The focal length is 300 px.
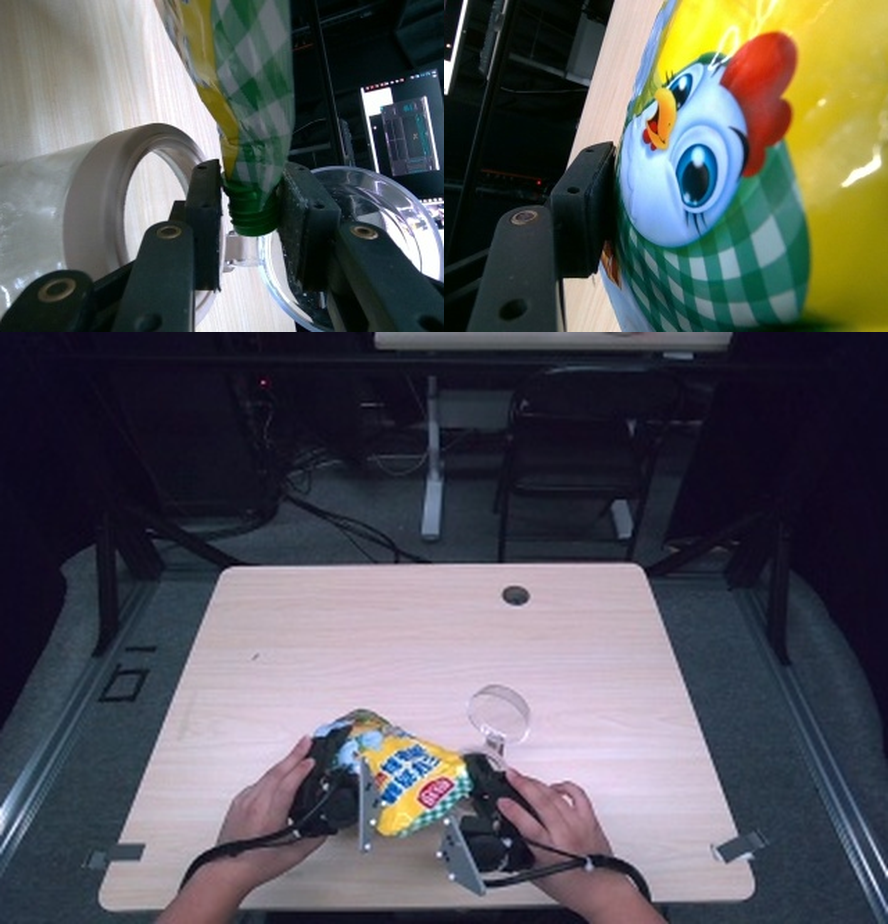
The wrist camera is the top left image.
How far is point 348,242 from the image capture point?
0.067 metres

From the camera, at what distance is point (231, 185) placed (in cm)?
9.0

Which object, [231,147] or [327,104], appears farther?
[327,104]

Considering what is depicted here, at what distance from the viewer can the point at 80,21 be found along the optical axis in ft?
0.695

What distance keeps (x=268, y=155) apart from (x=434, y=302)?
4.8cm

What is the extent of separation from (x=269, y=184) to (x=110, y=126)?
0.168 meters

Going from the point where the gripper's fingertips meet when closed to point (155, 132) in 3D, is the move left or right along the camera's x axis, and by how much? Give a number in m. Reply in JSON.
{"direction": "left", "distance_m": 0.034}

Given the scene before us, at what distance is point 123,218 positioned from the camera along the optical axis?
0.302ft

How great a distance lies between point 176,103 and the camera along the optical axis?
31.5cm

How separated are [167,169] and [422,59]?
2302 mm

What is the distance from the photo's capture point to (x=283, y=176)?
0.300ft

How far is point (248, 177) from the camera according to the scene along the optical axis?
0.087 metres

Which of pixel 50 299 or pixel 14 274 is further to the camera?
pixel 14 274

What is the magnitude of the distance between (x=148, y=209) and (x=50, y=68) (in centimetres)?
12.3

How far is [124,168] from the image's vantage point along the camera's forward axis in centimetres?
9.6

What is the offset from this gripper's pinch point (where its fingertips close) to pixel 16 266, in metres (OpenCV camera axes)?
(-0.109, 0.043, 0.033)

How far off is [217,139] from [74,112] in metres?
0.218

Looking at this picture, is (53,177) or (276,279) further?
(276,279)

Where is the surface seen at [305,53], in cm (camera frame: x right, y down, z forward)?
(56.3, -75.9, 201.9)

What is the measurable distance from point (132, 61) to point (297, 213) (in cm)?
23.0

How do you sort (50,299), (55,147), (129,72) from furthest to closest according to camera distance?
1. (129,72)
2. (55,147)
3. (50,299)

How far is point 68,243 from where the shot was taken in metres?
0.086

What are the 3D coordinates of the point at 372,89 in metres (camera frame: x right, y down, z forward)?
(0.809, -0.414, 1.615)

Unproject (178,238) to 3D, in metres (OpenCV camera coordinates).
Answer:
(-0.010, 0.017, 0.069)

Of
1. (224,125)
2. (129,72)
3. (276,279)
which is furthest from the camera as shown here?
(129,72)

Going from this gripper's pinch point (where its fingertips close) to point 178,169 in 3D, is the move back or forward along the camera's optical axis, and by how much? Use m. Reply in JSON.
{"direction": "forward", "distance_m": 0.029}

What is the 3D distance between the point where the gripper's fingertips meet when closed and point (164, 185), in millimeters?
170
